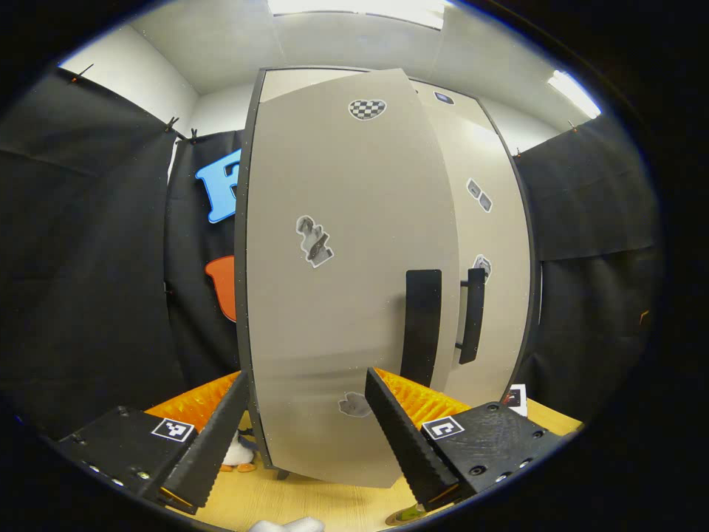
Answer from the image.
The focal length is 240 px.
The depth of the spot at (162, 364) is 589 millimeters.
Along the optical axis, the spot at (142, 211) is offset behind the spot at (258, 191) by 270 millimeters.
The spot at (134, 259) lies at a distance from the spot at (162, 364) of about 453 millimeters.
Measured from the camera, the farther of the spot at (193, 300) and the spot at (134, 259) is the spot at (193, 300).
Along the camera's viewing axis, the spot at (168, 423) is 51 millimeters out.
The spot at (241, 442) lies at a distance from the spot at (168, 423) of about 604 millimeters.
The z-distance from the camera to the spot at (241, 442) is 398 millimeters.
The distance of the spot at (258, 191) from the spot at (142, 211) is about 654 millimeters.
